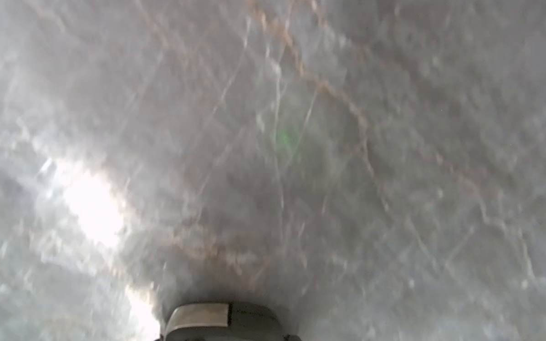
Compute the depth of the point at <161, 78> in camera coordinates. I need it in cm. No need to be exact. Number only.
8

Depth to the point at <364, 90>, please. I need it in cm. No need to be exact. Number only.
9

Based on this photo, what's the distance between the point at <161, 78> and the point at <447, 31> (cm)? No need to be exact. Number only.
7

